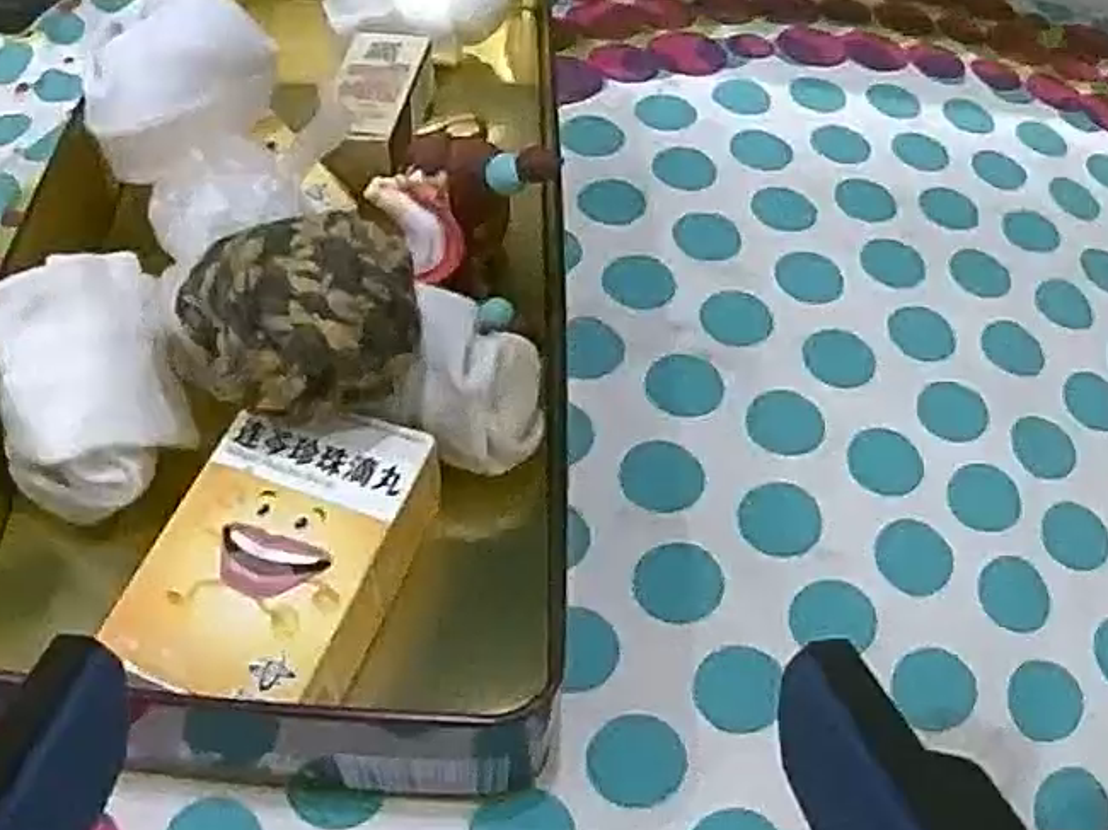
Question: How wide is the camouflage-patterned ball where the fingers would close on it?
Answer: roughly 2.2 in

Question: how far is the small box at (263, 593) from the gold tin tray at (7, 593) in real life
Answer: roughly 3.5 in

